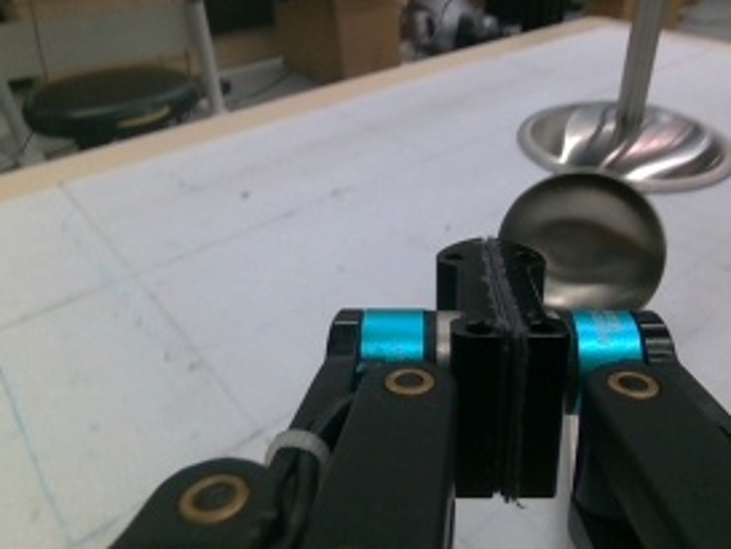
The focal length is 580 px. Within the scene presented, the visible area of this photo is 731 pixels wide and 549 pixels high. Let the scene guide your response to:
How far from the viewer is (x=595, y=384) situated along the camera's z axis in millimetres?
67

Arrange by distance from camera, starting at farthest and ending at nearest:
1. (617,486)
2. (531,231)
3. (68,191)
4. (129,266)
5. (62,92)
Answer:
(62,92) → (68,191) → (129,266) → (531,231) → (617,486)

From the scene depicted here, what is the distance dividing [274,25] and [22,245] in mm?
2598

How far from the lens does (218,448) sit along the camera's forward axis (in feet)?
0.689

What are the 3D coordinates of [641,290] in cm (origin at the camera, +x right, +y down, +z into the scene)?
(11.3, 0.7, 22.6)

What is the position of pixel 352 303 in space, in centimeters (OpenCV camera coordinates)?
(-0.5, 1.3, 26.9)

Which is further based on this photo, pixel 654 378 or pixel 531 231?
pixel 531 231

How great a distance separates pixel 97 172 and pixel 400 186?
198 mm

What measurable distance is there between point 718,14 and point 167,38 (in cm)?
307.1

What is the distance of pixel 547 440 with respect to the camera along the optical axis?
0.245 ft

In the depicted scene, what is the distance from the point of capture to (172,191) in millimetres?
369

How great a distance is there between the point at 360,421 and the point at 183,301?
0.233 m

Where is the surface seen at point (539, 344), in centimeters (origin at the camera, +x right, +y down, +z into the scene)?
(2.2, 0.9, 7.2)

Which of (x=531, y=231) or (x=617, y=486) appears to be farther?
(x=531, y=231)

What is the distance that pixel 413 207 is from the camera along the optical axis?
0.338m

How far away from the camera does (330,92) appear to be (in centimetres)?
50.0

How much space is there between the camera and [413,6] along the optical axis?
2.513m

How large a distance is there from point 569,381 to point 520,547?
0.118m

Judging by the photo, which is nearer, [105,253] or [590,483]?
[590,483]

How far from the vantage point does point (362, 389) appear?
0.221ft

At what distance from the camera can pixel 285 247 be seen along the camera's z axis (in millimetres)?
311

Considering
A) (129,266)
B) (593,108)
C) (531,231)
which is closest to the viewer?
(531,231)

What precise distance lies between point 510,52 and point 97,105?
0.845m
